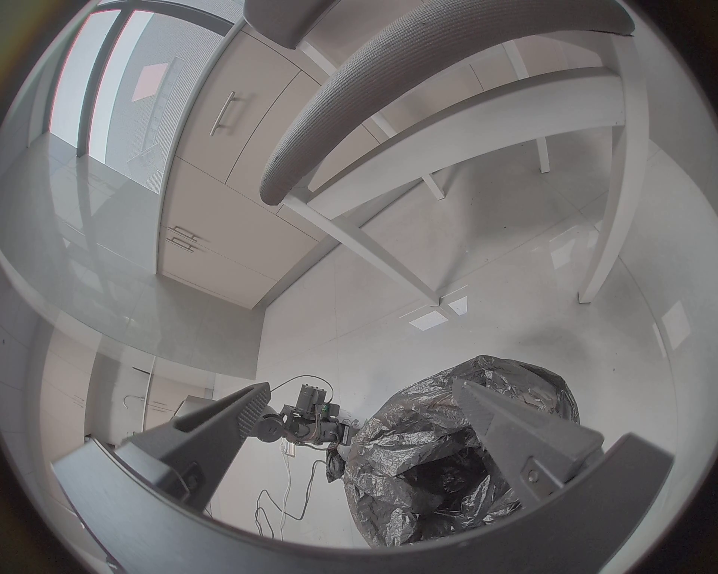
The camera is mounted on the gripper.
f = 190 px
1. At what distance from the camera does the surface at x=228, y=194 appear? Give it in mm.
Approximately 591mm
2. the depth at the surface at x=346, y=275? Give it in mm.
Approximately 797mm
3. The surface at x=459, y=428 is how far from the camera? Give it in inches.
Approximately 5.8in
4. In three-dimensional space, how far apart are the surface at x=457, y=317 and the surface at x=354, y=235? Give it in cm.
Approximately 30.9cm
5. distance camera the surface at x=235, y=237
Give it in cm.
Approximately 74.9cm
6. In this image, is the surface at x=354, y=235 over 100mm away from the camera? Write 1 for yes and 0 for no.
1
